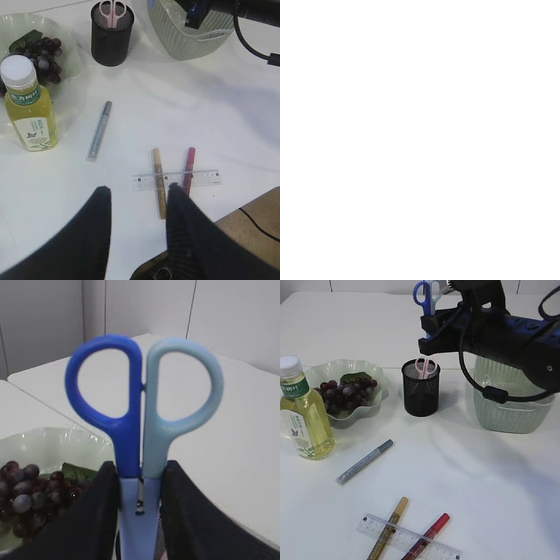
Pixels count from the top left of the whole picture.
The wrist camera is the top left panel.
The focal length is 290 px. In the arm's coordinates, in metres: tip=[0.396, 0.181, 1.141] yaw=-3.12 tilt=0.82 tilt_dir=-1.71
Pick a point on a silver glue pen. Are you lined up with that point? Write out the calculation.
Silver glue pen: at (100, 131)
Where the gripper would land if lowered straight down: (97, 249)
Gap right in the image ≈ -0.009 m
Gap up in the image ≈ 0.204 m
Image right, in the arm's axes = (cos(yaw), sin(yaw)) = (cos(-3.12), sin(-3.12)) = (-1.000, -0.022)
Image up, in the arm's axes = (-sin(yaw), cos(yaw)) = (0.022, -1.000)
Move = gap right × image right + gap up × image up = -0.009 × (-1.000, -0.022) + 0.204 × (0.022, -1.000) = (0.013, -0.204) m
New position = tip + move = (0.396, 0.181) + (0.013, -0.204) = (0.409, -0.023) m
Distance to move = √(0.013² + (-0.204)²) = 0.204 m
Lined up (within 0.02 m)? 0.204 ≥ 0.02, so no
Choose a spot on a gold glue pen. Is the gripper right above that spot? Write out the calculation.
Gold glue pen: at (157, 164)
Where the gripper would land if lowered straight down: (97, 249)
Gap right in the image ≈ 0.100 m
Gap up in the image ≈ 0.146 m
Image right, in the arm's axes = (cos(yaw), sin(yaw)) = (cos(-3.12), sin(-3.12)) = (-1.000, -0.022)
Image up, in the arm's axes = (-sin(yaw), cos(yaw)) = (0.022, -1.000)
Move = gap right × image right + gap up × image up = 0.100 × (-1.000, -0.022) + 0.146 × (0.022, -1.000) = (-0.097, -0.148) m
New position = tip + move = (0.396, 0.181) + (-0.097, -0.148) = (0.299, 0.033) m
Distance to move = √((-0.097)² + (-0.148)²) = 0.177 m
Lined up (within 0.02 m)? 0.177 ≥ 0.02, so no
